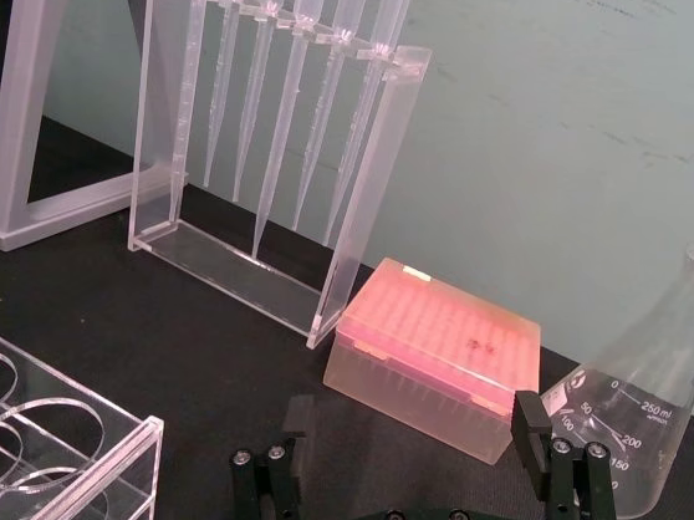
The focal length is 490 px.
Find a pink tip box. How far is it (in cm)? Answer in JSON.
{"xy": [437, 357], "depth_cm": 26.9}
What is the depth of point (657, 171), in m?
0.60
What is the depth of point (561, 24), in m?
0.57
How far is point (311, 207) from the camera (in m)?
0.78
